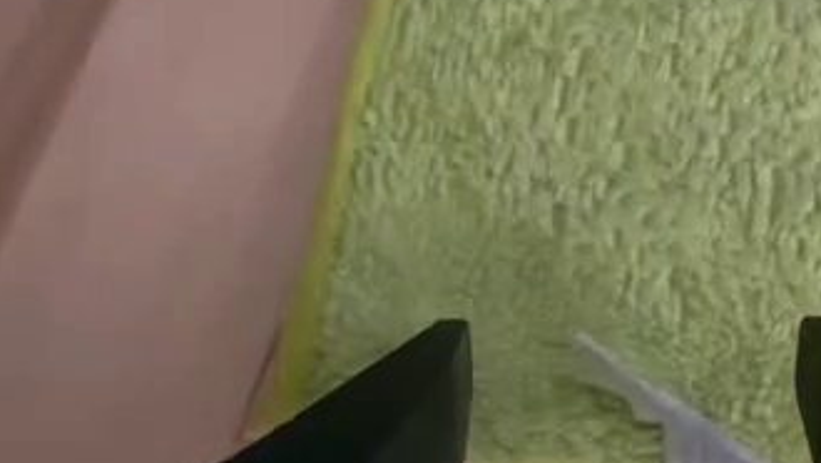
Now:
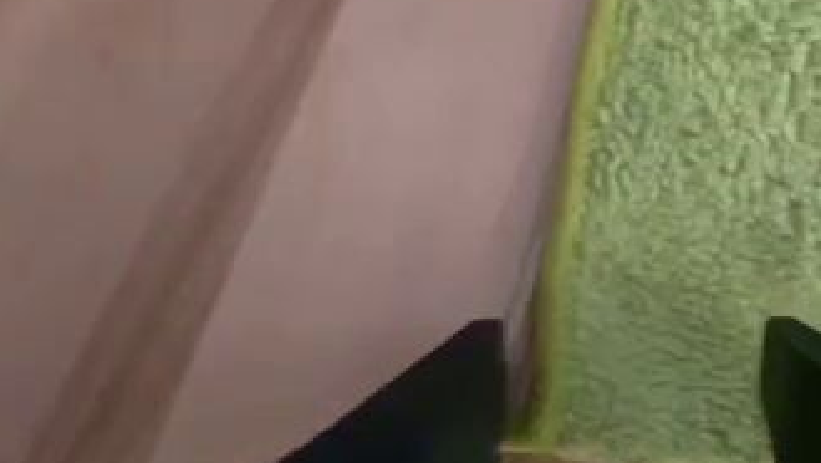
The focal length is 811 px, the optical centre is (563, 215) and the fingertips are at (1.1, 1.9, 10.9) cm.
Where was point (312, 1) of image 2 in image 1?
[74, 14]
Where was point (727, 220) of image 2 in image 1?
[490, 221]
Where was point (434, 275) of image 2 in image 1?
[198, 277]
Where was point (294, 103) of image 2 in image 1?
[54, 118]
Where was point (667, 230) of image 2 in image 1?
[431, 229]
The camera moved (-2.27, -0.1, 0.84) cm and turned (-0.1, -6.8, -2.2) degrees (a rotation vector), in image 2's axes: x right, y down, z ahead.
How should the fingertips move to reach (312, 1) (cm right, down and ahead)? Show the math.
Same point in image 1: (74, 14)
Lens distortion: small
Corrected for the turn = (74, 14) rotated by (0.1, 6.8, 2.2) degrees = (204, 9)
Disparity in x = 204 − 312 = -108 px
Pixels from centre = 204 − 563 = -359 px
Depth = (focal length × move right − pixels from centre × move ahead) / disparity = (811 × (-2.27) − (-359) × 0.84) / (-108) = (-1840.97 − (-301.56)) / (-108) = -1539.41 / (-108) = 14.3 cm
Right of the camera = (x − centre x) × depth / focal length = (312 − 563) × 14.3 / 811 = -4.4 cm
Down from the camera = (y − centre y) × depth / focal length = (1 − 215) × 14.3 / 811 = -3.8 cm
Offset = (right, down, depth) − fingertips = (-4.4, -3.8, 14.3) − (1.1, 1.9, 10.9) = (-5.5, -5.7, 3.4) cm
Between the fingers? no
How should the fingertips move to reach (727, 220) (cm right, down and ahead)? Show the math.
Same point in image 1: (490, 221)
Lens distortion: small
Corrected for the turn = (490, 221) rotated by (0.1, 6.8, 2.2) degrees = (586, 219)
Disparity in x = 586 − 727 = -141 px
Pixels from centre = 586 − 563 = 23 px
Depth = (focal length × move right − pixels from centre × move ahead) / disparity = (811 × (-2.27) − 23 × 0.84) / (-141) = (-1840.97 − 19.32) / (-141) = -1860.29 / (-141) = 13.2 cm
Right of the camera = (x − centre x) × depth / focal length = (727 − 563) × 13.2 / 811 = 2.7 cm
Down from the camera = (y − centre y) × depth / focal length = (220 − 215) × 13.2 / 811 = 0.1 cm
Offset = (right, down, depth) − fingertips = (2.7, 0.1, 13.2) − (1.1, 1.9, 10.9) = (1.6, -1.8, 2.3) cm
Between the fingers? no
